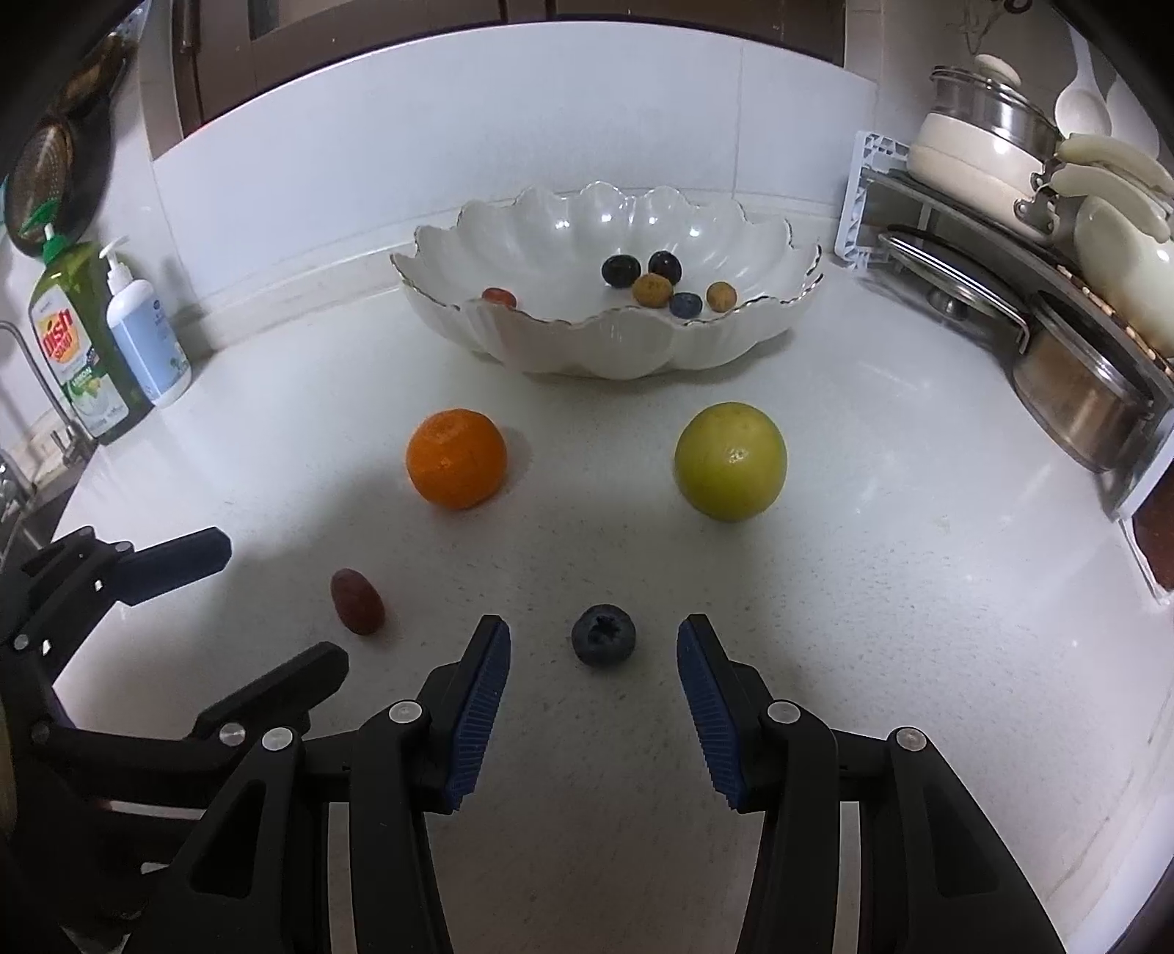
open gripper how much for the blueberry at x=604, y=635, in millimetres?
Around 22 millimetres.
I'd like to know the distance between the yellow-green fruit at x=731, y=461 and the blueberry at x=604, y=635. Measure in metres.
Around 0.08 metres.
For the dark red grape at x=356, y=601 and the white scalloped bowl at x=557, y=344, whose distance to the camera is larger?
The white scalloped bowl.
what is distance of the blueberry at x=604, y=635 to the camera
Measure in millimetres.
Around 147 millimetres.
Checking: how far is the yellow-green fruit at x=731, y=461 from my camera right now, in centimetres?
Around 17 centimetres.
